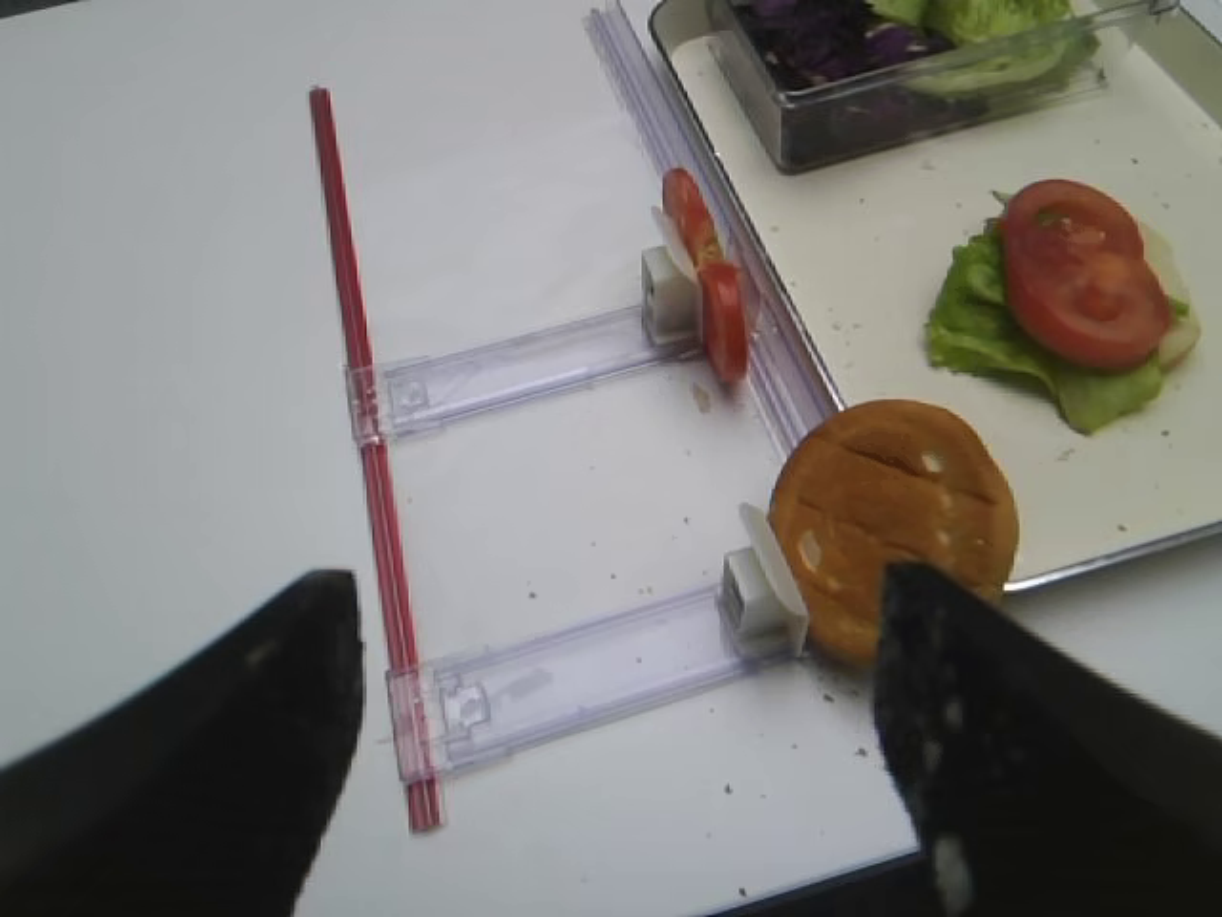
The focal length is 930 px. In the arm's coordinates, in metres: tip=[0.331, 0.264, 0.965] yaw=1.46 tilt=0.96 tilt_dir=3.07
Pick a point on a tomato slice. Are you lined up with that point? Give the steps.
Tomato slice: pixel (1083, 291)
Where the gripper would land if lowered vertically: (646, 868)
Offset right in the image ≈ 0.174 m
Offset up in the image ≈ 0.193 m
Image right, in the arm's axes = (cos(yaw), sin(yaw)) = (cos(1.46), sin(1.46)) = (0.111, 0.994)
Image up, in the arm's axes = (-sin(yaw), cos(yaw)) = (-0.994, 0.111)
Move = offset right * image right + offset up * image up = 0.174 * (0.111, 0.994) + 0.193 * (-0.994, 0.111) = (-0.173, 0.194) m
New position = tip + move = (0.331, 0.264) + (-0.173, 0.194) = (0.158, 0.458) m
Length of the move = sqrt((-0.173)^2 + 0.194^2) = 0.260 m
Lined up (within 0.02 m)? 0.260 >= 0.02, so no
